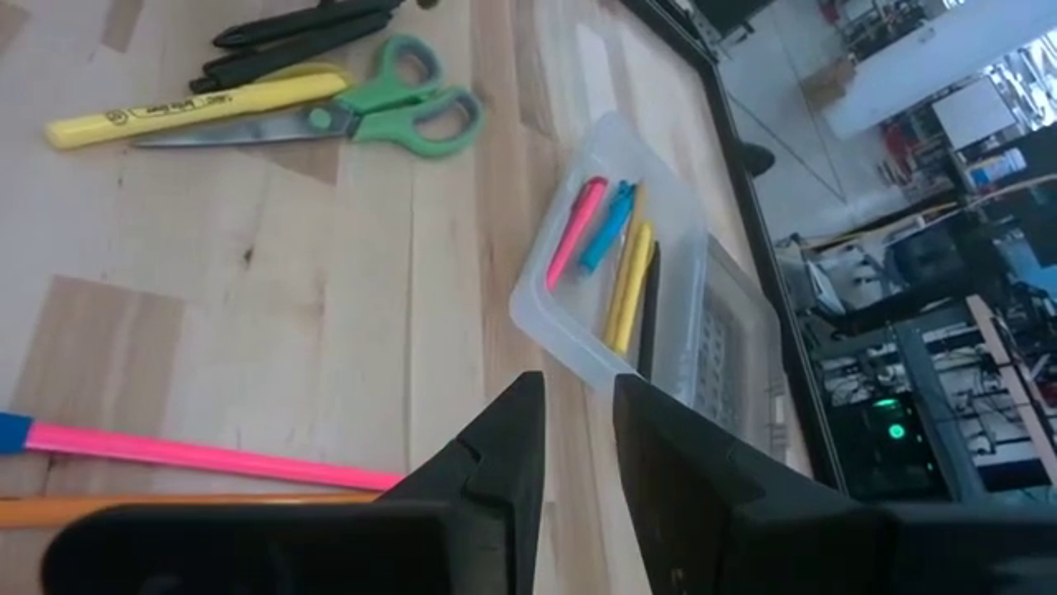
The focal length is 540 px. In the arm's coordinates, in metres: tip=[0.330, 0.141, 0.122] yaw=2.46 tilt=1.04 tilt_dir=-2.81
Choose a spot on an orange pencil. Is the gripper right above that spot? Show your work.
Orange pencil: pixel (35, 511)
Where the gripper would land: (312, 471)
Offset right in the image ≈ -0.075 m
Offset up in the image ≈ -0.018 m
Image right, in the arm's axes = (cos(yaw), sin(yaw)) = (cos(2.46), sin(2.46)) = (-0.777, 0.630)
Image up, in the arm's axes = (-sin(yaw), cos(yaw)) = (-0.630, -0.777)
Move = offset right · image right + offset up · image up = -0.075 · (-0.777, 0.630) + (-0.018) · (-0.630, -0.777) = (0.070, -0.033) m
Target = tip + move = (0.330, 0.141) + (0.070, -0.033) = (0.400, 0.108) m
Length of the move = √(0.070² + (-0.033)²) = 0.077 m
Lined up (within 0.02 m)? 0.077 ≥ 0.02, so no
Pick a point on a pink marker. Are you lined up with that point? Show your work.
Pink marker: pixel (27, 435)
Where the gripper would land: (312, 471)
Offset right in the image ≈ -0.083 m
Offset up in the image ≈ 0.001 m
Image right, in the arm's axes = (cos(yaw), sin(yaw)) = (cos(2.46), sin(2.46)) = (-0.777, 0.630)
Image up, in the arm's axes = (-sin(yaw), cos(yaw)) = (-0.630, -0.777)
Move = offset right · image right + offset up · image up = -0.083 · (-0.777, 0.630) + 0.001 · (-0.630, -0.777) = (0.064, -0.053) m
Target = tip + move = (0.330, 0.141) + (0.064, -0.053) = (0.394, 0.088) m
Length of the move = √(0.064² + (-0.053)²) = 0.083 m
Lined up (within 0.02 m)? 0.083 ≥ 0.02, so no
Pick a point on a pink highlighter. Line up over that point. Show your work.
Pink highlighter: pixel (597, 189)
Where the gripper would land: (312, 471)
Offset right in the image ≈ 0.175 m
Offset up in the image ≈ 0.222 m
Image right, in the arm's axes = (cos(yaw), sin(yaw)) = (cos(2.46), sin(2.46)) = (-0.777, 0.630)
Image up, in the arm's axes = (-sin(yaw), cos(yaw)) = (-0.630, -0.777)
Move = offset right · image right + offset up · image up = 0.175 · (-0.777, 0.630) + 0.222 · (-0.630, -0.777) = (-0.276, -0.062) m
Target = tip + move = (0.330, 0.141) + (-0.276, -0.062) = (0.054, 0.079) m
Length of the move = √((-0.276)² + (-0.062)²) = 0.283 m
Lined up before the move (within 0.02 m)? 0.283 ≥ 0.02, so no
